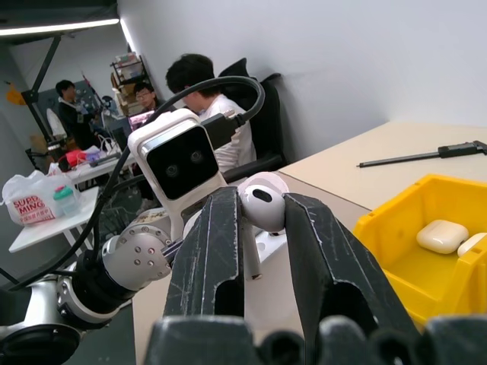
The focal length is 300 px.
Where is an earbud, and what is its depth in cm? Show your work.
Position in the image: (262, 204)
Edges: (262, 185), (262, 228)
Size in the image = 228 - 185 = 43 px
Physical size ≈ 1.4 cm
Depth = focal length × physical size / size in the image = 300 × 1.4 / 43 = 9.8 cm
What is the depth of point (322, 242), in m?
0.07
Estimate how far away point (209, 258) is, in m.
0.06
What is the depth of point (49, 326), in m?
0.26
